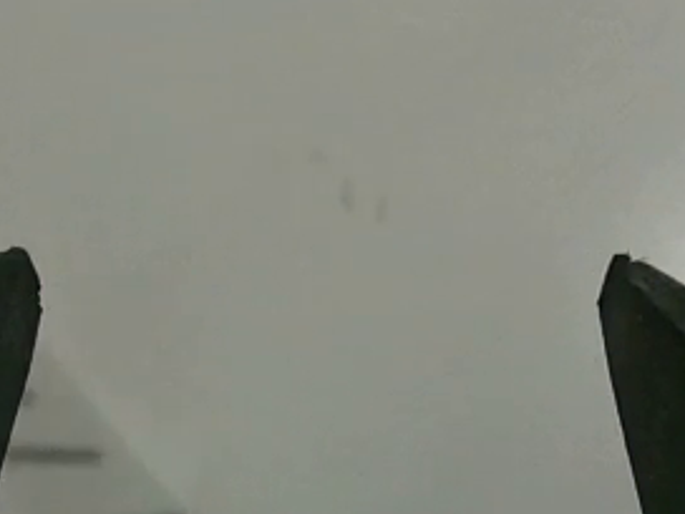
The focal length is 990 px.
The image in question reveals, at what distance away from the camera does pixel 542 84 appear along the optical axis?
43.0 centimetres

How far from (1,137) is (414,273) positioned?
0.214m

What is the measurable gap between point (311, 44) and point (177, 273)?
122 mm

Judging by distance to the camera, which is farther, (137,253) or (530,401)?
(137,253)

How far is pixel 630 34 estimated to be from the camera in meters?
0.426

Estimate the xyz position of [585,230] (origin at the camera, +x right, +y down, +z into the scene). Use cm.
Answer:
(10.2, -1.2, 41.4)

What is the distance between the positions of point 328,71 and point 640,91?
0.140 m

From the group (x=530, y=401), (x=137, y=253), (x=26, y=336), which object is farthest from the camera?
(x=137, y=253)

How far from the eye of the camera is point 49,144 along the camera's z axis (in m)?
0.473

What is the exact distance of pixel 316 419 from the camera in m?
0.423

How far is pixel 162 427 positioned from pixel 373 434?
3.64 inches

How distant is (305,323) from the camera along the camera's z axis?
431 mm

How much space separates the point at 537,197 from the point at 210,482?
0.601 ft

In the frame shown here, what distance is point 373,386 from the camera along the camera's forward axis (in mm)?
420

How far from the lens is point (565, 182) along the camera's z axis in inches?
16.53

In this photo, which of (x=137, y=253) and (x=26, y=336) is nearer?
(x=26, y=336)

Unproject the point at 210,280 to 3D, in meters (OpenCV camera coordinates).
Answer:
(-0.059, 0.010, 0.444)

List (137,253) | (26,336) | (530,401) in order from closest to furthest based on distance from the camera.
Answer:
(26,336) < (530,401) < (137,253)

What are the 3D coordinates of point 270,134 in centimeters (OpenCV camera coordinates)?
(-3.3, -5.7, 45.1)

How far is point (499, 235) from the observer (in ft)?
1.383

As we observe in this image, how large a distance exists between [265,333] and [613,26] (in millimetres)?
204

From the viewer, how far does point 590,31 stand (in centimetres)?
43.0
